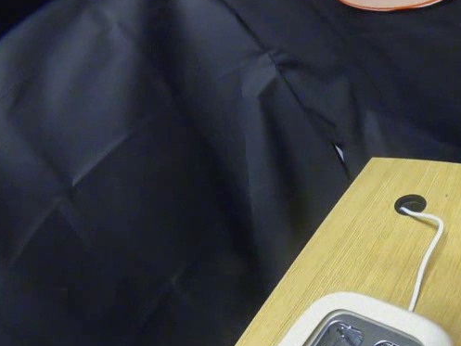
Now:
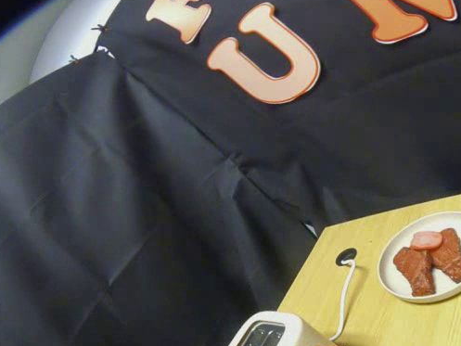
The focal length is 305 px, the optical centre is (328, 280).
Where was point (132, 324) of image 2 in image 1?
[94, 243]
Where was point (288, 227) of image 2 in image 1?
[315, 144]
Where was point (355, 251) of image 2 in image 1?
[423, 201]
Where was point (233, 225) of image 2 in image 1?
[247, 130]
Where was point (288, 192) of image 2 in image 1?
[326, 105]
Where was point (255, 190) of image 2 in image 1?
[288, 94]
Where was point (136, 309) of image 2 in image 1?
[103, 223]
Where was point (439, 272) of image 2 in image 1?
out of view
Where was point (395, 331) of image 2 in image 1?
out of view
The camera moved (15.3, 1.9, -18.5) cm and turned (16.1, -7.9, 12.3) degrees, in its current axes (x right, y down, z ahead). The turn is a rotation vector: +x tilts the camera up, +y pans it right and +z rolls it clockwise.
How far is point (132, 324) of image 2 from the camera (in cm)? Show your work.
Match in image 1: (94, 243)
Lens distortion: too large to triangulate
Depth ≈ 79.2 cm
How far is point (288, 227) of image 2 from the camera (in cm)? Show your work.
Match in image 1: (315, 144)
Lens distortion: too large to triangulate
Depth ≈ 111.6 cm
